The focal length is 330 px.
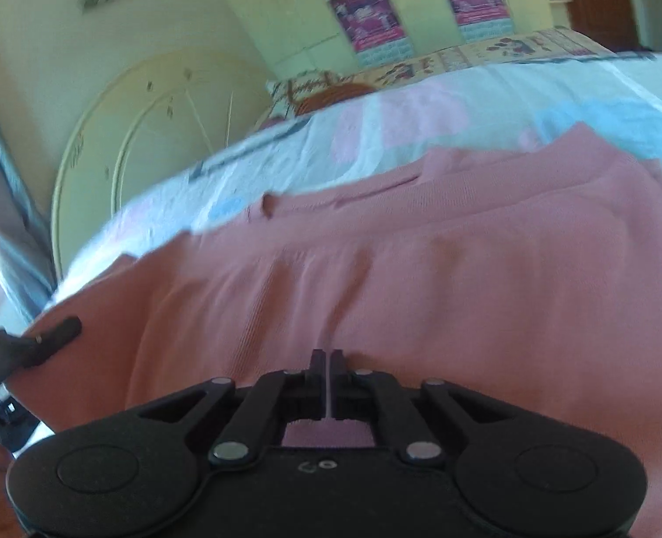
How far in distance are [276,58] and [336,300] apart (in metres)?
2.463

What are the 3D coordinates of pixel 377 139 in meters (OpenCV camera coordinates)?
(0.048, -0.136, 0.324)

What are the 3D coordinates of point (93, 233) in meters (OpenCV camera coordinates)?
(-0.773, -0.125, 0.853)

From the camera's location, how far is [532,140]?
21.9 centimetres

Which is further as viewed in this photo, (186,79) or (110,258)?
(186,79)

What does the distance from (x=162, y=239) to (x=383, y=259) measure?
0.358 meters

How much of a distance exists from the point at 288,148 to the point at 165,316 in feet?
0.894

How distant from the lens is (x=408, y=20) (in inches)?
65.71

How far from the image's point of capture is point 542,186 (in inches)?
7.06

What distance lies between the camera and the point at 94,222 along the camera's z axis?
86.1cm

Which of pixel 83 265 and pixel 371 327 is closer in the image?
pixel 371 327

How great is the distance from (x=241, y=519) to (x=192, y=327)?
21.1 centimetres

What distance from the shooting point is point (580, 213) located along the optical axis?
5.99 inches

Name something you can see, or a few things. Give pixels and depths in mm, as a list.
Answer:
- round cream headboard (139, 136): 1041 mm
- pink knit sweater (446, 268): 177 mm
- patterned pillow (284, 90): 1483 mm

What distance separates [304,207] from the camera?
11.59 inches

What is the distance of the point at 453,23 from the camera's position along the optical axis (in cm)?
161.3

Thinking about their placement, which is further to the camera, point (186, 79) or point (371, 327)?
point (186, 79)

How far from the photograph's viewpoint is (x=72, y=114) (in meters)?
0.824
